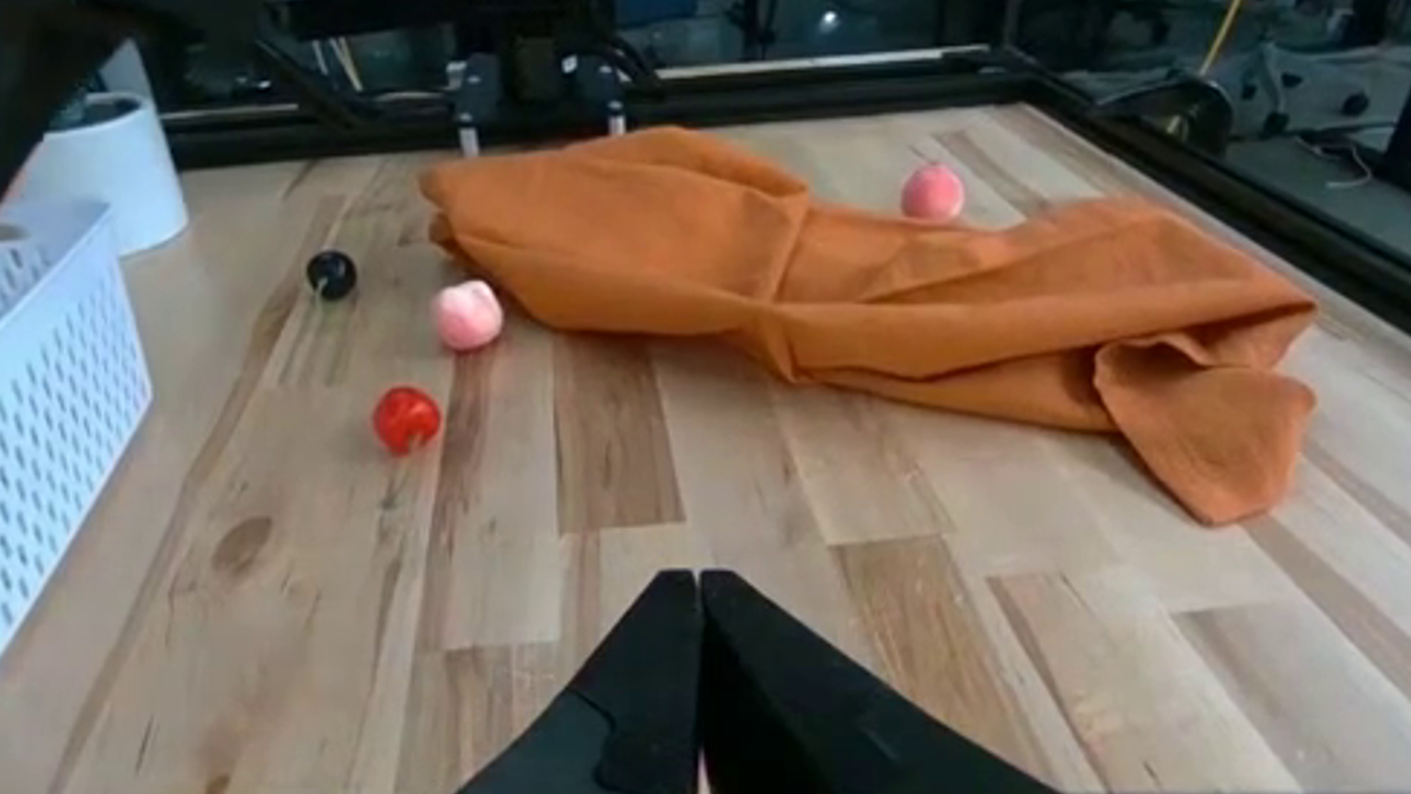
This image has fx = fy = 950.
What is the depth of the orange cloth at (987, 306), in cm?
41.7
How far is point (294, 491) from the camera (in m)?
0.355
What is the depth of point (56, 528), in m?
0.323
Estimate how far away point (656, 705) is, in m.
0.072
